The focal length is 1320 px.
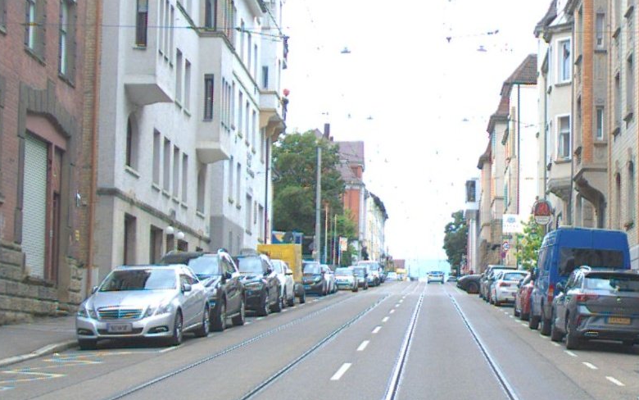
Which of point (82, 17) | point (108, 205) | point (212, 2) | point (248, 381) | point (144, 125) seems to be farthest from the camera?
point (212, 2)

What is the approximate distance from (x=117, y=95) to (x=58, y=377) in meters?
20.4

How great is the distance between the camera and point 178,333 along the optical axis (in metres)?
24.7

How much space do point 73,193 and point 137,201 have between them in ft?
22.8

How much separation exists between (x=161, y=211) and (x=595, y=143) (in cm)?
1510

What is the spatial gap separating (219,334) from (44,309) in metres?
4.97

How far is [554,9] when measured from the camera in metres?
71.1

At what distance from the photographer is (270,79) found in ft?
226

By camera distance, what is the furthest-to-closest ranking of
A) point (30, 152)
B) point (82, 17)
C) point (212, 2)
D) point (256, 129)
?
point (256, 129) > point (212, 2) > point (82, 17) > point (30, 152)

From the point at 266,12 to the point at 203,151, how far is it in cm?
1992

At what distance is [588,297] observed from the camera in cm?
2471

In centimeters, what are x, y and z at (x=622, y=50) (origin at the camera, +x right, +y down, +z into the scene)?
(997, -472, 4317)

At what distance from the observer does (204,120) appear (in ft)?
166

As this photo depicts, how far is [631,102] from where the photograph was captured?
4118 cm

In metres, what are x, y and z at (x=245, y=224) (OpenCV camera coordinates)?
(-3.45, 1.09, 62.95)

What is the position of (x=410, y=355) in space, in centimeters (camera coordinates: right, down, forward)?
(153, 251, 2235)

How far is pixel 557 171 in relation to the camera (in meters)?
57.6

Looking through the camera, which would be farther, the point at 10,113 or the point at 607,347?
the point at 10,113

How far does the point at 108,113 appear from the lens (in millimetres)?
38072

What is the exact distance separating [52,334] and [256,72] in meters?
41.7

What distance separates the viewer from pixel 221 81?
167 ft

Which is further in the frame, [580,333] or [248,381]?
[580,333]

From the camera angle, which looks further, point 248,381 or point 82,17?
point 82,17
